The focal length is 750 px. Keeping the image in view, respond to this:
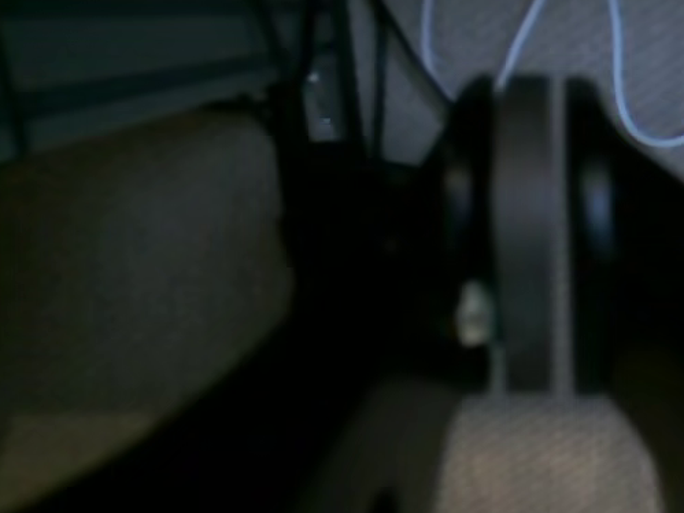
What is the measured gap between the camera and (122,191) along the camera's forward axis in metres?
0.726

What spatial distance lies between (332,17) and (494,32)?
0.443ft

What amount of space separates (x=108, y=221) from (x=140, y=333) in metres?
0.107

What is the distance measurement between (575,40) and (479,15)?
8.6 cm

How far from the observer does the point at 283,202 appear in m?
0.684

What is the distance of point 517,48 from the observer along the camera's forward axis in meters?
0.626

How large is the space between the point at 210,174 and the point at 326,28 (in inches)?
6.63

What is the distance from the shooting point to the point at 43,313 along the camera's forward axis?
776 mm

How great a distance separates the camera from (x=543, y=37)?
617 millimetres

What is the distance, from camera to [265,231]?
27.96 inches

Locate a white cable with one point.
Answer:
(618,69)

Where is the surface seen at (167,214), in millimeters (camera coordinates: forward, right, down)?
(724, -144, -39)

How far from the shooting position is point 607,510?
2.427ft

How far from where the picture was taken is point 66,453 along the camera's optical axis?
82.2 cm

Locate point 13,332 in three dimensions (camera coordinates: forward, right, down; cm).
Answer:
(78.8, -28.2, 6.5)
